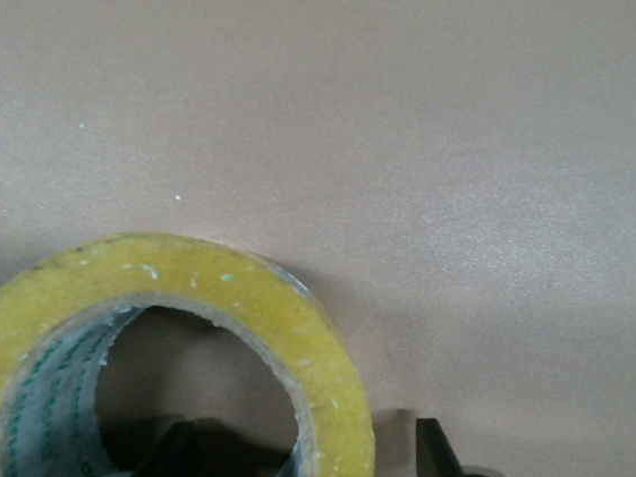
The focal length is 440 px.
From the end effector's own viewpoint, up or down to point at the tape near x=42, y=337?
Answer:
In my own camera frame, to point at the tape near x=42, y=337 I have to go up.
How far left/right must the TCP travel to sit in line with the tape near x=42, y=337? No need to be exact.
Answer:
To be in line with the tape near x=42, y=337, the fingertips should slide 6 centimetres left.
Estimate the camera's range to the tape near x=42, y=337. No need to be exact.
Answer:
In this image, the depth of the tape near x=42, y=337 is roughly 11 centimetres.
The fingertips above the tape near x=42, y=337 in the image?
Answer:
No.
